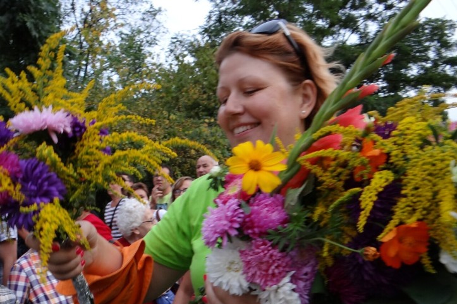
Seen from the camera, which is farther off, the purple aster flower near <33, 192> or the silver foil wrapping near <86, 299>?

the silver foil wrapping

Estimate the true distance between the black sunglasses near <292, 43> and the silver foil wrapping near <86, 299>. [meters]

0.667 meters

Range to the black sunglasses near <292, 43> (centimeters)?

139.7 centimeters

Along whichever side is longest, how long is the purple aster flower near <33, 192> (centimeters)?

11.2 centimeters

